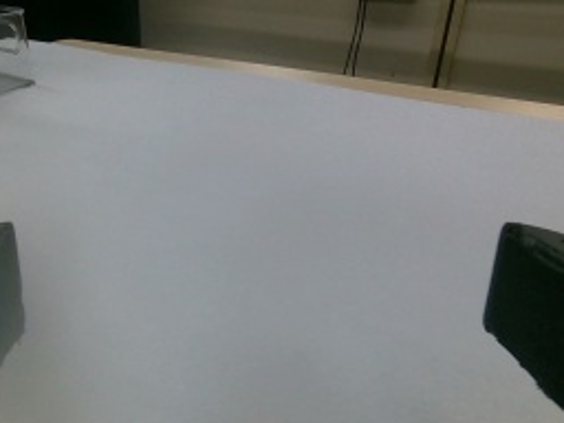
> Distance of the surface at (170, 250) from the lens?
Its depth is about 24.2cm.
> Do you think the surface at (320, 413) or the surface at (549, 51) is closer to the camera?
Going with the surface at (320, 413).
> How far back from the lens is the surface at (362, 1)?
It's about 145.9cm away.
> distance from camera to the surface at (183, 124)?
The depth is 38.1cm.
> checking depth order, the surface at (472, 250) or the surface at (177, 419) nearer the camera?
The surface at (177, 419), it seems.
